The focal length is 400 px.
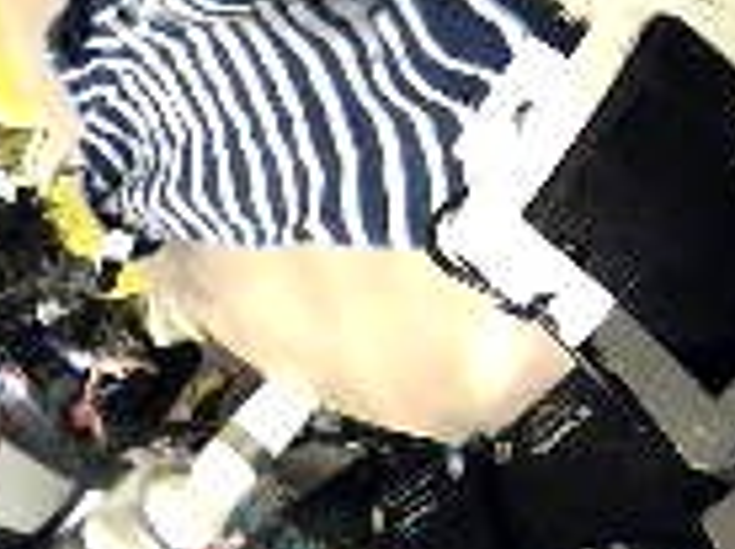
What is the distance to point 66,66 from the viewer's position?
11.17 inches

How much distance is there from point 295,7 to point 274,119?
0.07 meters

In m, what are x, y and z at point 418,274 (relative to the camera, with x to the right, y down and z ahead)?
(0.035, 0.000, 0.273)

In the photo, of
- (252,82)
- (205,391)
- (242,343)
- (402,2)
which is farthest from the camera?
(205,391)

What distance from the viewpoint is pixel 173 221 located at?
0.34 m

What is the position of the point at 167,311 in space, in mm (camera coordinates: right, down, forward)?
(-927, 187, 1735)

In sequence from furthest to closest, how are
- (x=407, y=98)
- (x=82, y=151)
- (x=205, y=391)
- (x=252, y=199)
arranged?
(x=205, y=391) → (x=82, y=151) → (x=252, y=199) → (x=407, y=98)

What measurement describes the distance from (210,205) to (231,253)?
10.4 centimetres

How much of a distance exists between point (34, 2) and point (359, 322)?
543 millimetres

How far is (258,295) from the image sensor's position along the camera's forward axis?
42.5 cm

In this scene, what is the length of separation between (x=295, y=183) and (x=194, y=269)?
0.944ft

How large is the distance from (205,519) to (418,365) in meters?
0.43

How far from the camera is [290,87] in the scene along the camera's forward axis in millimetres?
220

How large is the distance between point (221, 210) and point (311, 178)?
93 millimetres

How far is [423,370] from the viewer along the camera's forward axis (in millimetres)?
343

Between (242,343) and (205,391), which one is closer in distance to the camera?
(242,343)

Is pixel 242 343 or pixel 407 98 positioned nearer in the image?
pixel 407 98

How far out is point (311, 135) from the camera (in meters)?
0.23

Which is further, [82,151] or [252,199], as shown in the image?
[82,151]

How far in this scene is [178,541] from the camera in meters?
0.48

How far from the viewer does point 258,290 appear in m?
0.41

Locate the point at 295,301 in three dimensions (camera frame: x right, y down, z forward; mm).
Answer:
(-69, 26, 386)

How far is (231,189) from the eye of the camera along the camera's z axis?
0.939ft
